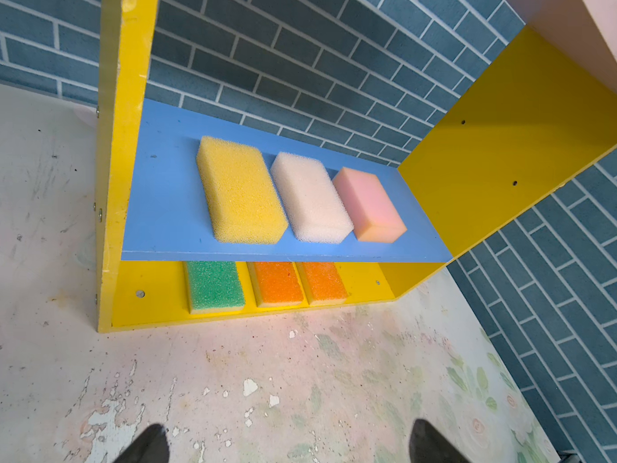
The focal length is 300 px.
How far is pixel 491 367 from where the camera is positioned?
0.66m

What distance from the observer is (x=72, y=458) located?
0.764 feet

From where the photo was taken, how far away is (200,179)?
1.017ft

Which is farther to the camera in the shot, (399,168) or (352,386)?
(399,168)

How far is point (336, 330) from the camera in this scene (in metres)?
0.48

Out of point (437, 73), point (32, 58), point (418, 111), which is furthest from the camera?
point (418, 111)

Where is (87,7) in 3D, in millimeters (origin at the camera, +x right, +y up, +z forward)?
(-312, 291, 427)

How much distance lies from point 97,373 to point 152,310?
3.10 inches

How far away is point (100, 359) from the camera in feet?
0.94

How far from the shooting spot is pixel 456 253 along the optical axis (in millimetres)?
514

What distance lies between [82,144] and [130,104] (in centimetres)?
38.0

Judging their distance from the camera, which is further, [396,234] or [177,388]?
[396,234]

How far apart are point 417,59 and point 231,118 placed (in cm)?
41.1

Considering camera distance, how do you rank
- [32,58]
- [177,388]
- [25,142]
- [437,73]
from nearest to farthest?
1. [177,388]
2. [25,142]
3. [32,58]
4. [437,73]

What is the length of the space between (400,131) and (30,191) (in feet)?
2.56

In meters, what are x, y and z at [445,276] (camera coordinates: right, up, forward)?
(0.345, -0.113, 0.785)

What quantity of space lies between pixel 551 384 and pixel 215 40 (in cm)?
93.9

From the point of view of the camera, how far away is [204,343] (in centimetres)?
35.5

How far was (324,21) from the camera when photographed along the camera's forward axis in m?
0.56

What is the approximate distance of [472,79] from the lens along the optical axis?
0.79 m

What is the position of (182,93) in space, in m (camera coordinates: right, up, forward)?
(-0.236, 0.234, 0.558)

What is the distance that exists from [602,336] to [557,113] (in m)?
0.47

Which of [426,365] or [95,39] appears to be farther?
[426,365]
